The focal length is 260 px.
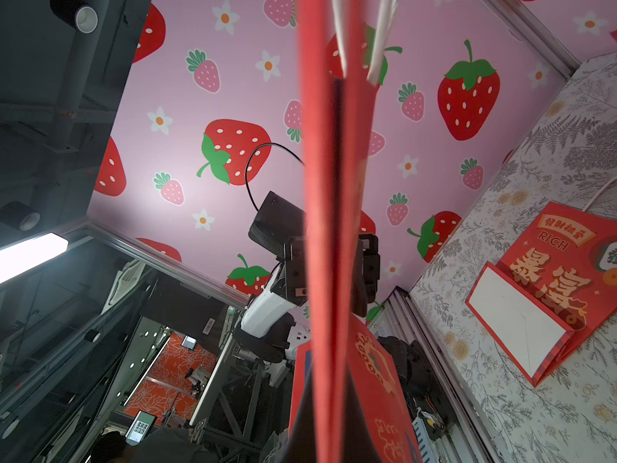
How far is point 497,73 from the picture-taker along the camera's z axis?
643 mm

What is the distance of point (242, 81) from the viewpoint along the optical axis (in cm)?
67.2

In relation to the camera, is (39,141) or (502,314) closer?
(502,314)

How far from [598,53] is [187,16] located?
963mm

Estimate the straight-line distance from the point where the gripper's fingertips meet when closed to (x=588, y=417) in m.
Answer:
0.47

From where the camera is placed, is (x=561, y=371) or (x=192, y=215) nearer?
(x=561, y=371)

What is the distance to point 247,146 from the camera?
724mm

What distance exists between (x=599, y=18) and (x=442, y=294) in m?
0.64

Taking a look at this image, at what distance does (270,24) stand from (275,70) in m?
0.09

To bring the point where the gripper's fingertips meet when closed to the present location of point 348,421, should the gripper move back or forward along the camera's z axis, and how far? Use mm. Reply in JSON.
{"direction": "back", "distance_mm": 29}

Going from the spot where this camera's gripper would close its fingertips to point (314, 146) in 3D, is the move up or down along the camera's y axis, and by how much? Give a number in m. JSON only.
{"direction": "up", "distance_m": 0.066}

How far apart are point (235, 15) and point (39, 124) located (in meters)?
2.60

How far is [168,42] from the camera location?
64.9 cm

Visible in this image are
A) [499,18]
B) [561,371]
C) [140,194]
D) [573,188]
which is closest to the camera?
[561,371]

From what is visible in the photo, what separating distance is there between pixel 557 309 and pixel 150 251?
0.99 m

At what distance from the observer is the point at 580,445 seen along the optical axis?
32.0 cm

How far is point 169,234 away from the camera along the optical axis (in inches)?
32.19

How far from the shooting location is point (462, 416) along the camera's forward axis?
0.47m

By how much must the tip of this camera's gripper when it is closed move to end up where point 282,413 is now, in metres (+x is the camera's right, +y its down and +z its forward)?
(-0.298, 1.922, 2.983)

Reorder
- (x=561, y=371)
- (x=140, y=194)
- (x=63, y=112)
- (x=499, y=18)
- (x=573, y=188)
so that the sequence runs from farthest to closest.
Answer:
1. (x=63, y=112)
2. (x=140, y=194)
3. (x=499, y=18)
4. (x=573, y=188)
5. (x=561, y=371)

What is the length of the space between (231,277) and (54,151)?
2277mm

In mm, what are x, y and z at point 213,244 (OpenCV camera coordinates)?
(-289, 37, 824)

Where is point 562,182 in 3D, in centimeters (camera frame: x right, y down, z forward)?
(52.6, -9.5, 49.5)

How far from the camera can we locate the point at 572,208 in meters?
0.45

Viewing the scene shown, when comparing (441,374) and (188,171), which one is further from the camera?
(188,171)

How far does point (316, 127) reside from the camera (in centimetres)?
5.4

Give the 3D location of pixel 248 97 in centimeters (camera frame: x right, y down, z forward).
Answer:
(-15.3, -32.6, 68.3)
